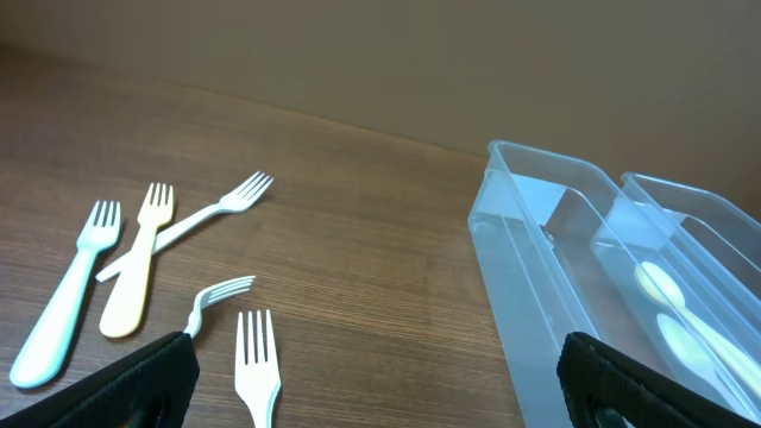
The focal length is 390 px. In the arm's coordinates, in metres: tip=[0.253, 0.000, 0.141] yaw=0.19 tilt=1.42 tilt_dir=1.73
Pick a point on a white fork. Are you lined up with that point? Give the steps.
White fork: at (262, 357)
Going straight down, the gripper lands: below the image
Gap right in the image ~ -0.042 m
Gap up in the image ~ 0.095 m
Image right, in the arm's axes = (cos(yaw), sin(yaw)) = (cos(0.19), sin(0.19)) = (0.982, 0.189)
Image up, in the arm's axes = (-sin(yaw), cos(yaw)) = (-0.189, 0.982)
Move = gap right * image right + gap up * image up = -0.042 * (0.982, 0.189) + 0.095 * (-0.189, 0.982) = (-0.059, 0.085) m
Goal = tip + move = (0.253, 0.000) + (-0.059, 0.085) = (0.194, 0.085) m
Distance to move = sqrt((-0.059)**2 + 0.085**2) = 0.103 m
Lined up (within 0.02 m)? 0.103 >= 0.02, so no
